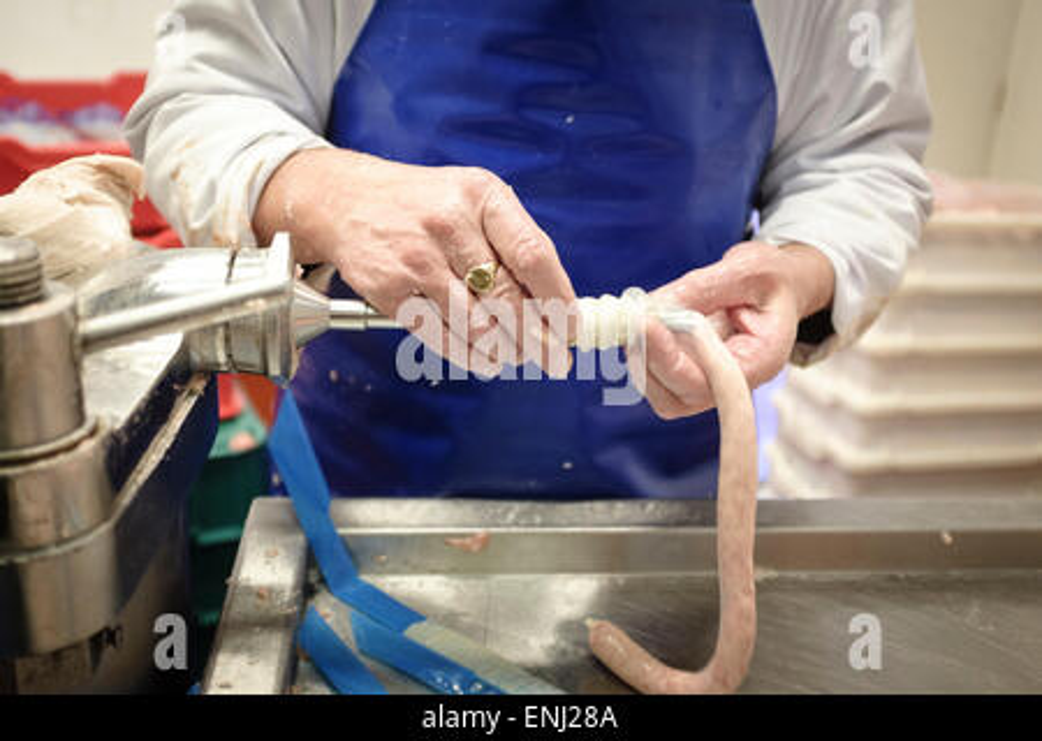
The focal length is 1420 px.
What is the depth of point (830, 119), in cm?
111.3
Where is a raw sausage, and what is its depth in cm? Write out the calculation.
Position in the image: (725, 545)
Edge pixels: (684, 693), (735, 360)
Apparent size = sqrt((735 - 684)^2 + (693 - 360)^2) = 337 px
Actual size ≈ 20.5 cm
Distance = focal length * actual size / apparent size = 1420 * 20.5 / 337 = 86.4 cm
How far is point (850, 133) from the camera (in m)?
1.10
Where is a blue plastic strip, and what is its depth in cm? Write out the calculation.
Position in the image: (323, 524)
Edge pixels: (283, 394), (399, 631)
Apparent size = sqrt((399 - 283)^2 + (631 - 394)^2) = 264 px
Actual size ≈ 17.4 cm
Distance = focal length * actual size / apparent size = 1420 * 17.4 / 264 = 93.6 cm
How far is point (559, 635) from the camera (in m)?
0.90
